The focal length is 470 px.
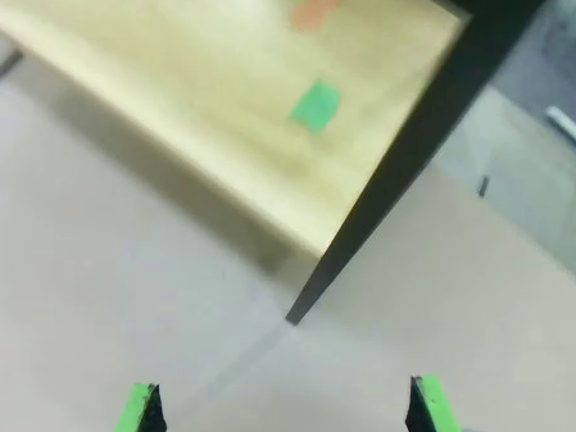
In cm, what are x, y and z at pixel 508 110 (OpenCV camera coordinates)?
(75.3, -36.5, 145.3)

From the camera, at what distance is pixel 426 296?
38.0cm

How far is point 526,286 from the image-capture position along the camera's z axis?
15.18 inches

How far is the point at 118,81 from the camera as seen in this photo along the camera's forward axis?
256 millimetres

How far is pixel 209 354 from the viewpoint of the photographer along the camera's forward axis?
0.360 m

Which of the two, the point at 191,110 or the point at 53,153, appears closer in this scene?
the point at 191,110

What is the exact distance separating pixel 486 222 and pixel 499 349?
0.378ft

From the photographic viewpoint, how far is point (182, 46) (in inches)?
10.45

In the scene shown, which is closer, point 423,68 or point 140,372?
point 423,68

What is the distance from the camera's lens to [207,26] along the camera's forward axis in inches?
10.66

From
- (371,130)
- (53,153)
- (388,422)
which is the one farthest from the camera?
(53,153)

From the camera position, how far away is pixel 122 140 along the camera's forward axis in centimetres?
42.6

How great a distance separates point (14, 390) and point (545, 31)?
2.010 meters

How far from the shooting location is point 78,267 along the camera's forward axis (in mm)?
383

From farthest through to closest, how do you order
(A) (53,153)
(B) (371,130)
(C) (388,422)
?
(A) (53,153) → (C) (388,422) → (B) (371,130)

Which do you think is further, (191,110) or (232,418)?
(232,418)

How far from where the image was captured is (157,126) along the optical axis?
0.803 ft

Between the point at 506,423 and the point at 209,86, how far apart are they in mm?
347

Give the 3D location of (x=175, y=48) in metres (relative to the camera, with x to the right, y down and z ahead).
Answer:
(-0.066, -0.102, 0.265)

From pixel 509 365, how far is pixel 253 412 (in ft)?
0.728

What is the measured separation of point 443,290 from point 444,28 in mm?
214

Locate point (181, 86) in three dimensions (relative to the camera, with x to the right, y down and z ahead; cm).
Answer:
(-5.9, -7.4, 25.5)

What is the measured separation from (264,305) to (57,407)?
200mm
